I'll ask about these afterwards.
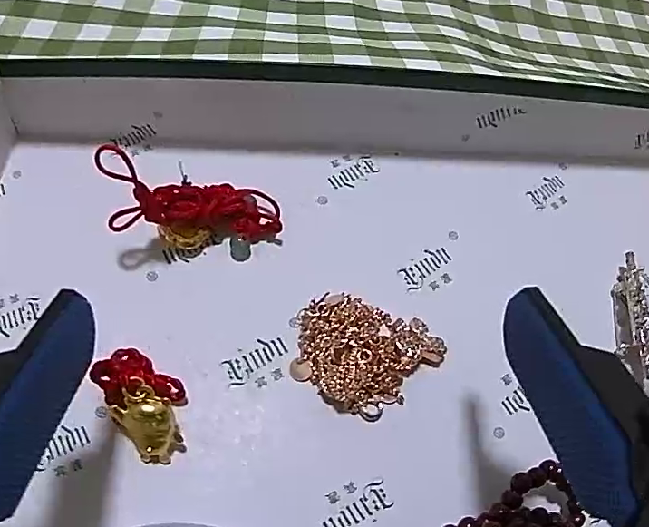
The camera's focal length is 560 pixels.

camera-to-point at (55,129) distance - 17.9 cm
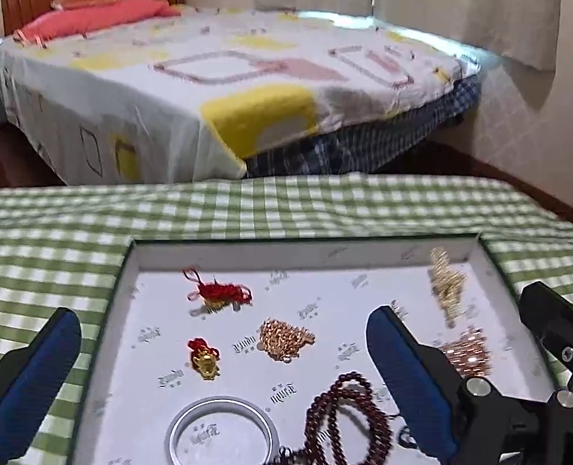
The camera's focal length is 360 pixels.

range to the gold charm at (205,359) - 23.5 cm
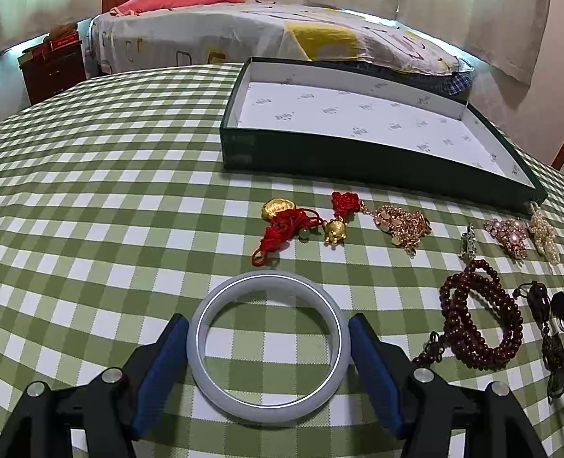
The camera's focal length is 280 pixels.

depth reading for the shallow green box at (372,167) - 20.2 cm
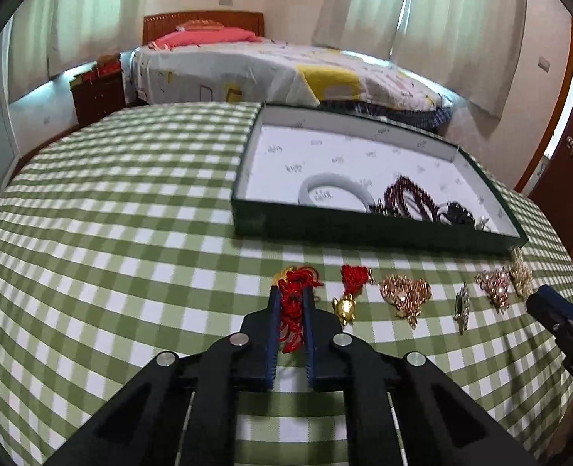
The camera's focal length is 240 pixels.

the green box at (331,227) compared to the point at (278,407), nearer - the point at (278,407)
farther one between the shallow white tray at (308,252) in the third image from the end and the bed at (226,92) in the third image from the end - the bed
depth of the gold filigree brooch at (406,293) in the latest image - 15.0 cm
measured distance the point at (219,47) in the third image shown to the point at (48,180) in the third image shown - 58.5 cm
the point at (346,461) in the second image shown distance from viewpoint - 19.3 cm
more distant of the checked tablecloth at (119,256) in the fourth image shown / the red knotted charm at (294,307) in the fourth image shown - the checked tablecloth
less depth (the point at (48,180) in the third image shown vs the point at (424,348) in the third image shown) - the point at (424,348) in the third image shown
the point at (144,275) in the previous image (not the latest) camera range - 13.8 cm
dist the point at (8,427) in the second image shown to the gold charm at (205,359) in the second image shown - 18.6 cm
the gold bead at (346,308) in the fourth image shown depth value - 13.8 cm
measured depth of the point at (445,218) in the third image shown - 19.8 cm
